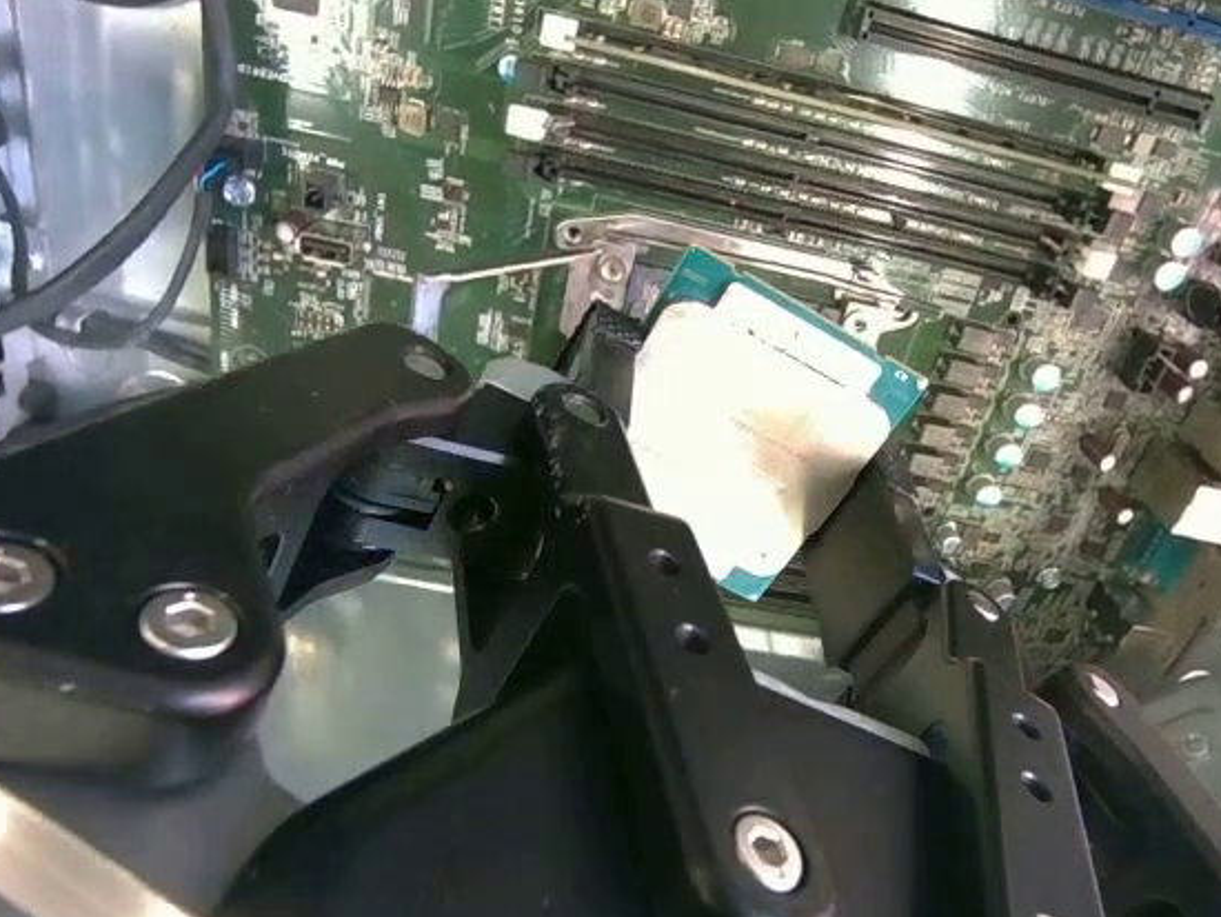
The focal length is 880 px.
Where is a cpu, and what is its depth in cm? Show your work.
Location: (749, 445)
Edges: (636, 369), (843, 495)
Size in pixels = sqrt((843 - 636)**2 + (495 - 369)**2) = 242 px
Actual size ~ 4.2 cm
Distance from the camera = focal length * actual size / size in pixels = 880 * 4.2 / 242 = 15.3 cm
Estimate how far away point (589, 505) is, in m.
0.09
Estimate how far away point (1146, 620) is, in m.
0.28
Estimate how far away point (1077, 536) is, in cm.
29.0
